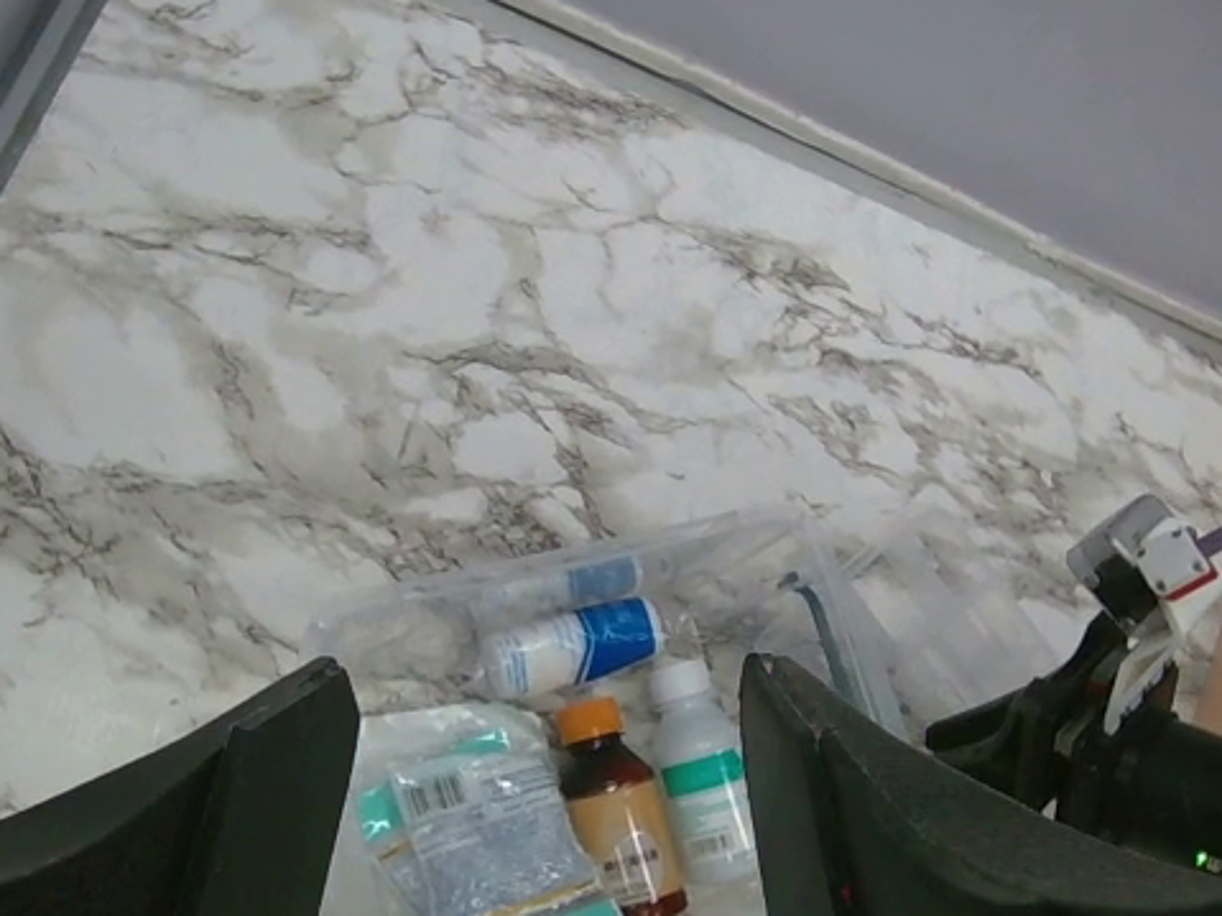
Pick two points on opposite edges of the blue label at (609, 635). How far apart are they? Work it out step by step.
True span ~ 3.1 cm
Edges: (599, 605), (620, 668)
Apparent span = sqrt((620 - 599)**2 + (668 - 605)**2) = 66 px
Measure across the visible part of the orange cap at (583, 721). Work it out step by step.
True span ~ 2.8 cm
Edges: (560, 727), (620, 713)
Apparent span = sqrt((620 - 560)**2 + (727 - 713)**2) = 62 px
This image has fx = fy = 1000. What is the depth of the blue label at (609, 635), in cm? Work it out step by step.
Depth = focal length * true span / apparent span = 1000 * 3.1 / 66 = 47.0 cm
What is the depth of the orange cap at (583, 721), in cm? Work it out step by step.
Depth = focal length * true span / apparent span = 1000 * 2.8 / 62 = 45.2 cm
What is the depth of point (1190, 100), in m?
0.56
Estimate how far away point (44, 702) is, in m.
0.41
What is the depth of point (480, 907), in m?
0.40
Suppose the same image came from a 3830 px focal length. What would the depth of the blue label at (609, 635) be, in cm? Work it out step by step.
Depth = focal length * true span / apparent span = 3830 * 3.1 / 66 = 179.9 cm
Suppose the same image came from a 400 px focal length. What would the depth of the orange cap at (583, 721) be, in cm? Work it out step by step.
Depth = focal length * true span / apparent span = 400 * 2.8 / 62 = 18.1 cm
